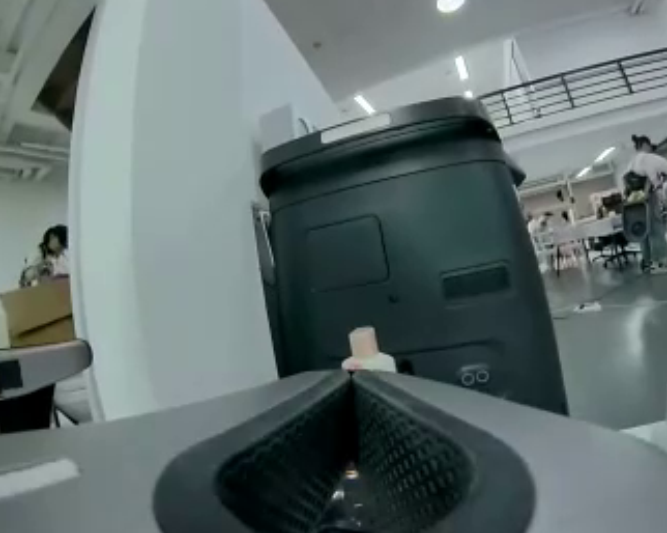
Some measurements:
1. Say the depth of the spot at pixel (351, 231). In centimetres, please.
About 58.0 centimetres from the camera.
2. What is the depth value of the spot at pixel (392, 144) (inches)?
Looks like 21.1 inches.
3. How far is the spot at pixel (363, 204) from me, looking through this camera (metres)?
Looks like 0.570 metres.
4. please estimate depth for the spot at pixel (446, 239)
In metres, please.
I'd estimate 0.524 metres.
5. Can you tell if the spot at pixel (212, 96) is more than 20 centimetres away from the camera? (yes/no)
yes
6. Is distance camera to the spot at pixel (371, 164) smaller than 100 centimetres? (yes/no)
yes
